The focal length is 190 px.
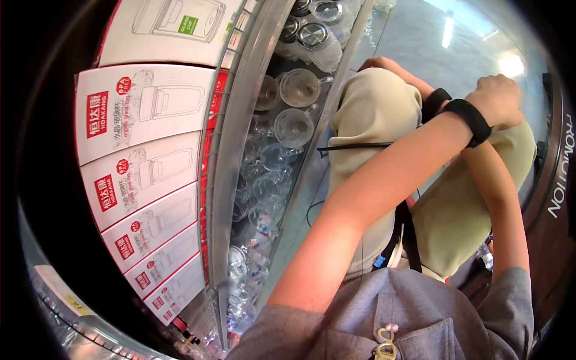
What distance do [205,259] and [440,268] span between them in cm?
52.7

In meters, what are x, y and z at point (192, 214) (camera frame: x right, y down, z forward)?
(-0.184, 0.036, 0.275)

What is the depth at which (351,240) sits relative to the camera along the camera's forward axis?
20.3 cm

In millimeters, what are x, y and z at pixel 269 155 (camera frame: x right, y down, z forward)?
(-109, -133, 634)

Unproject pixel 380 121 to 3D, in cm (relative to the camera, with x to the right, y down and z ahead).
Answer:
(9.0, -8.1, 18.2)

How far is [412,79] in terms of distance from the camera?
0.210 meters

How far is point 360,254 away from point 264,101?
1.787 ft

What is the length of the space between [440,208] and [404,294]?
0.231 meters

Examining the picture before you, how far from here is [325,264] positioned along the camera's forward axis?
0.181 m

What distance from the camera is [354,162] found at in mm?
225

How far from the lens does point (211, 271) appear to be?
403mm

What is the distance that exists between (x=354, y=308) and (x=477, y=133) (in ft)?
0.816

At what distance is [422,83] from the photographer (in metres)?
0.209

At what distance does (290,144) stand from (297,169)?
9.7 centimetres

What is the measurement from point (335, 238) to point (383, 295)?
0.118 metres

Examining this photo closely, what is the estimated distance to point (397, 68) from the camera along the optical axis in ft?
0.732

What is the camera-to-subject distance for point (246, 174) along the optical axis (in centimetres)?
60.9

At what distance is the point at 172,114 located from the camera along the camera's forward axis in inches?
6.09
